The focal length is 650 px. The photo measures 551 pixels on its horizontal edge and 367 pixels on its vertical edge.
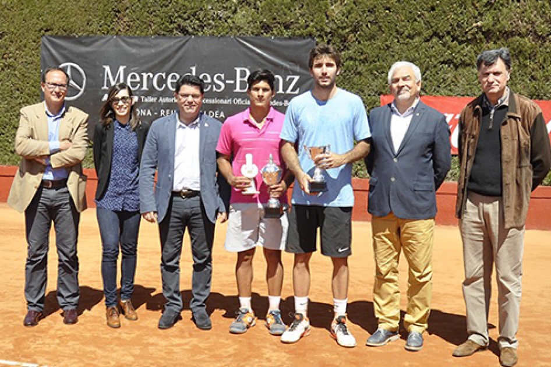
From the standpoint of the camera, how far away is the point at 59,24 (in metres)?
12.4

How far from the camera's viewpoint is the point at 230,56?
11.4m

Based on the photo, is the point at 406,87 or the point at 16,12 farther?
the point at 16,12

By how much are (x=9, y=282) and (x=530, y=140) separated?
4906mm

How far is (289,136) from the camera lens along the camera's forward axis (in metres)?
4.80

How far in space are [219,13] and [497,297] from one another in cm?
754

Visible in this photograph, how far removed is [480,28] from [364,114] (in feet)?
23.1

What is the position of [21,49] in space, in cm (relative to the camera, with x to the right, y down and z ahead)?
(-489, -257, 1259)

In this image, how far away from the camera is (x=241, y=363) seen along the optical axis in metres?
4.34

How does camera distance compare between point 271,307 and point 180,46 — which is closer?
point 271,307

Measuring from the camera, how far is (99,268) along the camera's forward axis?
7129 mm

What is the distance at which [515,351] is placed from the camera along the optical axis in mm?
4488

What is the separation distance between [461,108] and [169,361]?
7950 millimetres

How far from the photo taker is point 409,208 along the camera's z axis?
4672 mm

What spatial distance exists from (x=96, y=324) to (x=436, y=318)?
280 cm

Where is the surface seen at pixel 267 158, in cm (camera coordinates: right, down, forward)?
(-6, -19, 497)

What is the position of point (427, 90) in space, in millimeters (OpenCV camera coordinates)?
(2597, -1584, 11141)

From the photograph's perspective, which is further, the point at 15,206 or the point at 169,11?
the point at 169,11

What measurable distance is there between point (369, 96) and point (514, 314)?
7279 mm

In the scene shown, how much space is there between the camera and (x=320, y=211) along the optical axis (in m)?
4.80

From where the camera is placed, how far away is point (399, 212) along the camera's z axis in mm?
4684
